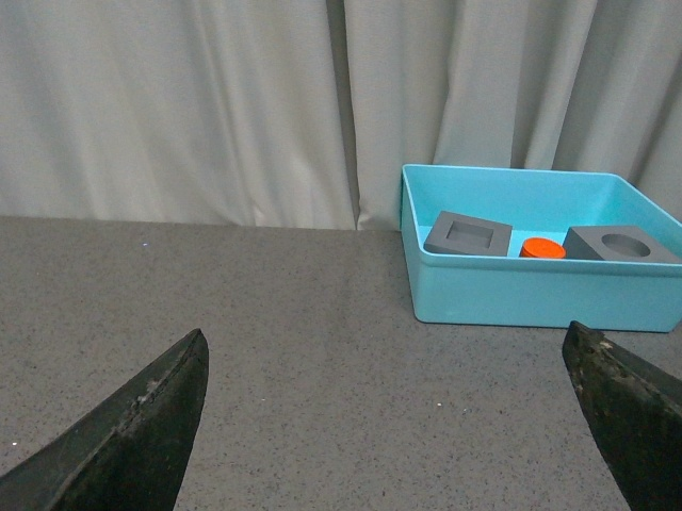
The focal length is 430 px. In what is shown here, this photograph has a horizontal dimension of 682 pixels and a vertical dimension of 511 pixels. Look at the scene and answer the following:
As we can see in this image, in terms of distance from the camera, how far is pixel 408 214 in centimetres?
54.2

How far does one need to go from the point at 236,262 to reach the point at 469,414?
35.7cm

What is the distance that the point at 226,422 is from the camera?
1.238ft

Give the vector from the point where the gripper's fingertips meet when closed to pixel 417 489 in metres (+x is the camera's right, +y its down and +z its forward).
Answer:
(0.050, 0.159, 0.229)

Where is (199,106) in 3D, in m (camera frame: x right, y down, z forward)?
(-0.191, -0.211, 0.576)

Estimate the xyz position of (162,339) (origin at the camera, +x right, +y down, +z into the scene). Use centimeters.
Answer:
(-19.3, 8.4, 46.2)

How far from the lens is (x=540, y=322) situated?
18.87 inches

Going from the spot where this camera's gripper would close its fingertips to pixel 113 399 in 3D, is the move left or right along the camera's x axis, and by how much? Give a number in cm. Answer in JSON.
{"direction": "left", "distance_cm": 5.0}

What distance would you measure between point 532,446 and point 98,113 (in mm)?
656

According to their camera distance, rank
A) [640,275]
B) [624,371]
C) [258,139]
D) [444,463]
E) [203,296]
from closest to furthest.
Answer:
[624,371] → [444,463] → [640,275] → [203,296] → [258,139]

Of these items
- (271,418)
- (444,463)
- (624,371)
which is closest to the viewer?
(624,371)

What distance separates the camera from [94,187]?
2.124 ft

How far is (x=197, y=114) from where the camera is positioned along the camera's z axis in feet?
1.904

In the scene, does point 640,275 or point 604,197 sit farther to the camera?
point 604,197

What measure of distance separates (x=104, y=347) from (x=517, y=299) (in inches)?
17.47

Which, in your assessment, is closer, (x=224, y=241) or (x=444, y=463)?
(x=444, y=463)

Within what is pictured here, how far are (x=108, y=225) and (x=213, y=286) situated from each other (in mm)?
256

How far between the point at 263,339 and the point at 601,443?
405 millimetres

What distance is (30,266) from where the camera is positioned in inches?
22.35

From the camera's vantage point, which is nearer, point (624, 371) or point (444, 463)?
point (624, 371)

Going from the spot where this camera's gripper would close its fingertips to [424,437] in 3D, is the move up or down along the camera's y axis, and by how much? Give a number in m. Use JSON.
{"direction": "down", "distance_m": 0.134}

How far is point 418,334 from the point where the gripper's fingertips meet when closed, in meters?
0.387

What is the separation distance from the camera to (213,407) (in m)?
0.390

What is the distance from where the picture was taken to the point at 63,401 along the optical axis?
0.390 m

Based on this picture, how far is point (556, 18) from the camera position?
1.685ft

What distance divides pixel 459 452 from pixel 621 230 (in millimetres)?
360

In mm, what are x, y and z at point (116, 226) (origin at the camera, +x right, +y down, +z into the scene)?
(-350, -56, 663)
